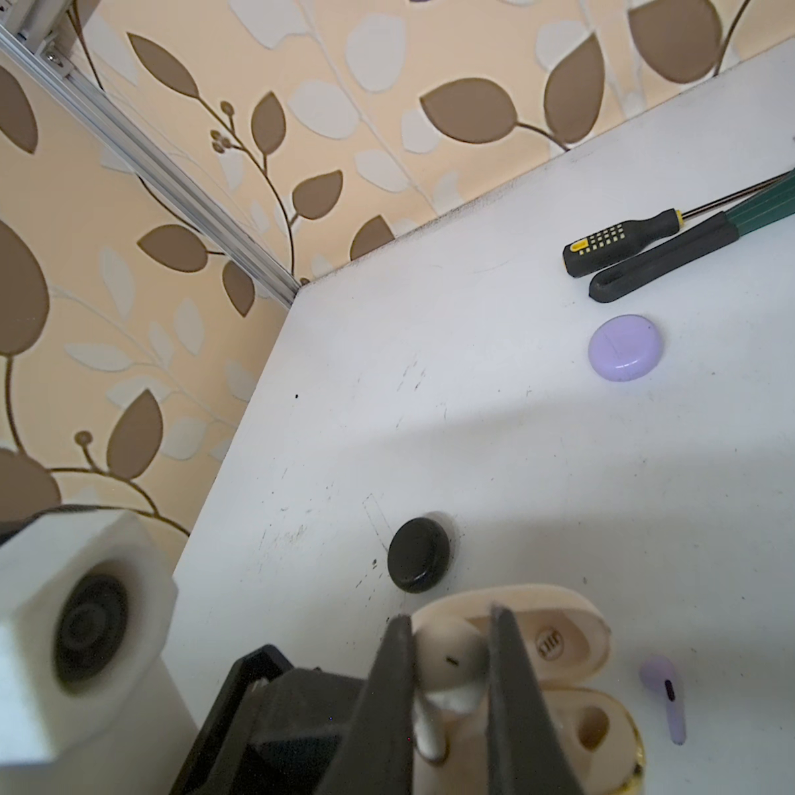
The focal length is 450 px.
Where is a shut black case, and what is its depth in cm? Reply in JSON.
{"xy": [420, 553], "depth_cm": 31.4}
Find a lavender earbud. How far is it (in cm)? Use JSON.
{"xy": [668, 695], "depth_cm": 20.9}
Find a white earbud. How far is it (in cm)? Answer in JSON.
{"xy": [450, 665], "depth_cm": 8.8}
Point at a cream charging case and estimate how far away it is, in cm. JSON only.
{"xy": [617, 722], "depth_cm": 9.5}
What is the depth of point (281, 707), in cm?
12.1
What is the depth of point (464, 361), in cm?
42.7
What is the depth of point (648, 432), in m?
0.289
